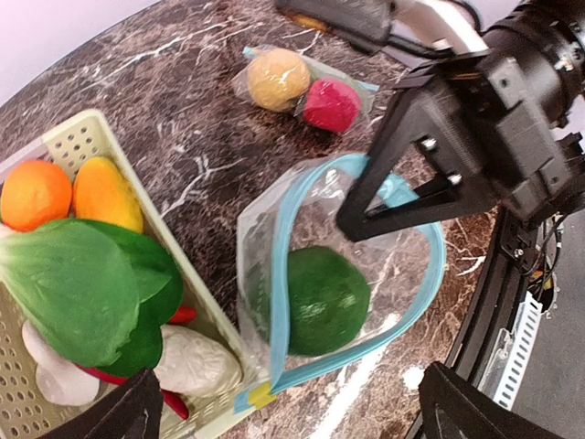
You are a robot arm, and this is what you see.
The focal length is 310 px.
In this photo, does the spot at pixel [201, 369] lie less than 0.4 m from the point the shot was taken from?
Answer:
Yes.
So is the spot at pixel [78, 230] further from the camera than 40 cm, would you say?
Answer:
No.
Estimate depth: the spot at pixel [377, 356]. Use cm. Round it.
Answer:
That's 28 cm.
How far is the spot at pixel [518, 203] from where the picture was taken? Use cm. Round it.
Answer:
I'd say 10 cm.
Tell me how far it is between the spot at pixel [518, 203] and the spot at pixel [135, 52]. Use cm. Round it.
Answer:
The distance is about 52 cm.
